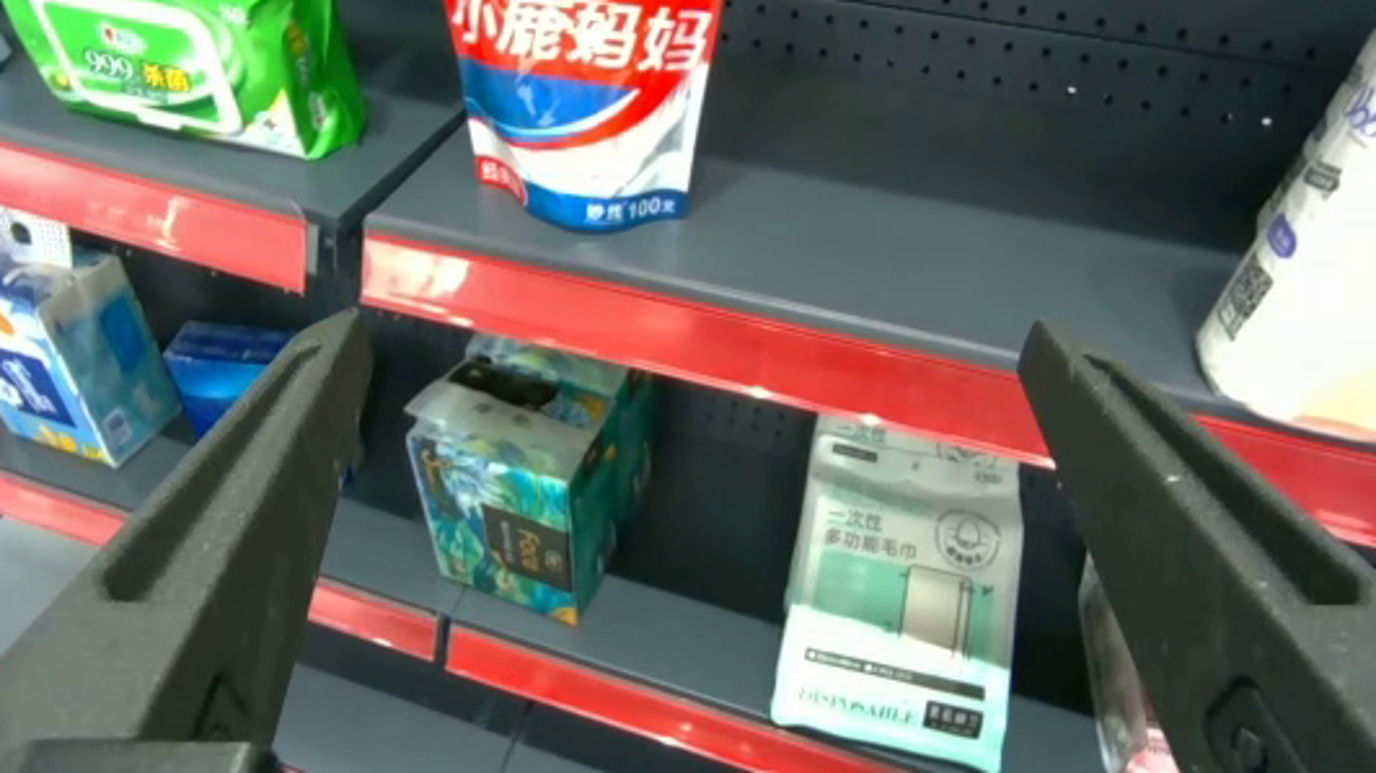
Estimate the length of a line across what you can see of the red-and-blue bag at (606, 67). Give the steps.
Physical size ≈ 12.4 cm
Opposite edges: (461, 67), (709, 67)
Size in pixels = 709 - 461 = 248 px
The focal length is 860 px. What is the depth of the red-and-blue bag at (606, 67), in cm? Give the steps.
Depth = focal length · physical size / size in pixels = 860 · 12.4 / 248 = 43.0 cm
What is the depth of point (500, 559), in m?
0.65
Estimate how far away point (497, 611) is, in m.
0.69
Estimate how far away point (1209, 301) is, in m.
0.42
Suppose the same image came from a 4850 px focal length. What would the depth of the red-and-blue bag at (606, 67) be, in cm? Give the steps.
Depth = focal length · physical size / size in pixels = 4850 · 12.4 / 248 = 242.5 cm
